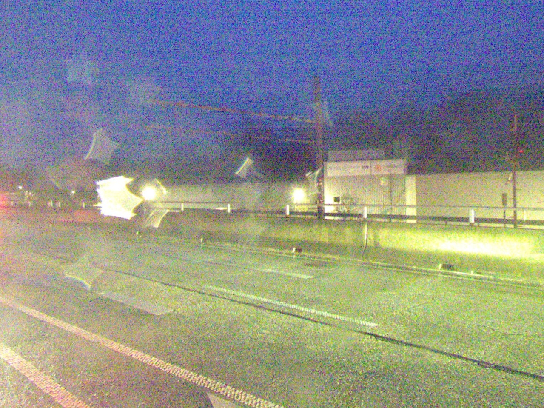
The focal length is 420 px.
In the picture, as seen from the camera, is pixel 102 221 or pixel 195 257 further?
pixel 102 221

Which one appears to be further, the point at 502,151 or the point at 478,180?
the point at 478,180

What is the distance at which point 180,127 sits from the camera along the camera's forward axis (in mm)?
20989

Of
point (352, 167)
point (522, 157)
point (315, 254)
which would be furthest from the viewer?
point (352, 167)

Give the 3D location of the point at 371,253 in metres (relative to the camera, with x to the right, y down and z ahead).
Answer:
(2.04, 0.99, 8.74)

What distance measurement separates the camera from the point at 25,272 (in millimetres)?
8472

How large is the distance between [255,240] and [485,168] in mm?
37742

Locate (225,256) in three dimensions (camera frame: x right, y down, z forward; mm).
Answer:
(-1065, 1172, 9871)

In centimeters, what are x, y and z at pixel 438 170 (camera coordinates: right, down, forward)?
(1679, -328, 4243)

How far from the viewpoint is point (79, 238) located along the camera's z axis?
1488 centimetres

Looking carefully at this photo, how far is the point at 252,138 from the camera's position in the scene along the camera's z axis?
24799 millimetres

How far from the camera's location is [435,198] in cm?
4262

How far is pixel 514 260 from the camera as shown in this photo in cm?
699

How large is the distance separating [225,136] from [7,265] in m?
15.2

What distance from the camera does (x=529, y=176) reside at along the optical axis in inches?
1617

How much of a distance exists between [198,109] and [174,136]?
2.24m

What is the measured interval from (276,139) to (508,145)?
14.8 m

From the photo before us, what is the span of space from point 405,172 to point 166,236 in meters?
40.8

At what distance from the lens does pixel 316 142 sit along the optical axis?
98.8 ft

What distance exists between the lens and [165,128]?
2013 centimetres

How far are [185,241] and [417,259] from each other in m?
7.20

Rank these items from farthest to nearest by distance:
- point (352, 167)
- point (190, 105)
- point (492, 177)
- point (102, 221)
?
point (352, 167) > point (492, 177) > point (190, 105) > point (102, 221)

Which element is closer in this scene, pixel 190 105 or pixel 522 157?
pixel 522 157
